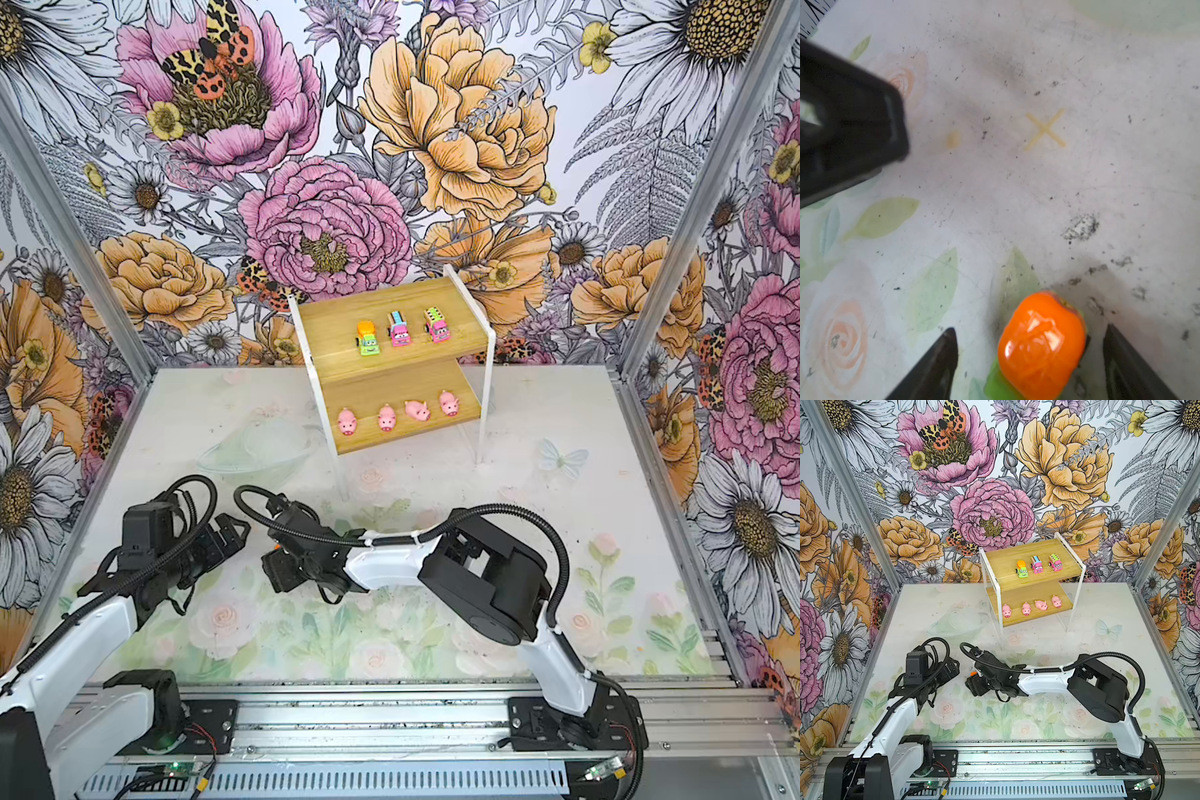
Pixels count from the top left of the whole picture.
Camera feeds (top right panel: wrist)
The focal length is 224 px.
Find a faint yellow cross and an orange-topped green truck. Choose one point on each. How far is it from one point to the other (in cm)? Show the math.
Faint yellow cross: pixel (1044, 130), depth ≈ 13.2 cm
Orange-topped green truck: pixel (1039, 346), depth ≈ 7.1 cm
Offset in the image plane ≈ 8.4 cm
Depth offset = 13.2 - 7.1 = 6.1 cm
Total distance = √(offset in the image plane² + depth offset²) = √(8.4² + 6.1²) = 10.4 cm
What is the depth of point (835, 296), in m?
0.15
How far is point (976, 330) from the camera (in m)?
0.12
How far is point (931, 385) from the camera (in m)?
0.07
